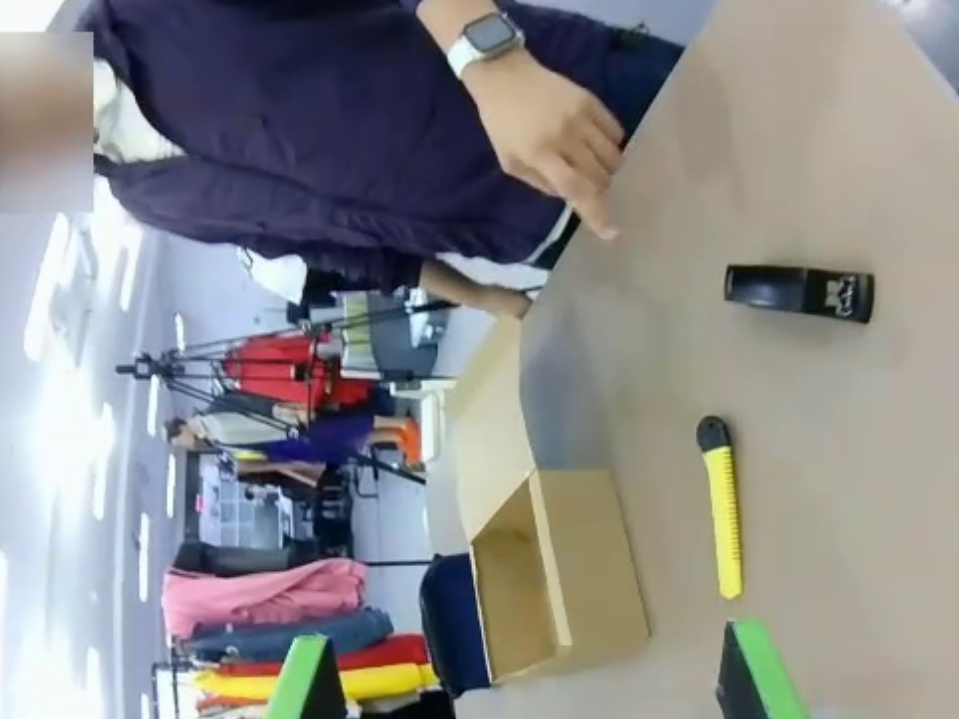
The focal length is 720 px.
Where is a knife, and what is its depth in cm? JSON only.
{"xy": [721, 508], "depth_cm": 55.4}
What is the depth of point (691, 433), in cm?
61.2
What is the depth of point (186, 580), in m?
2.21
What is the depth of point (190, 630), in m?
2.17
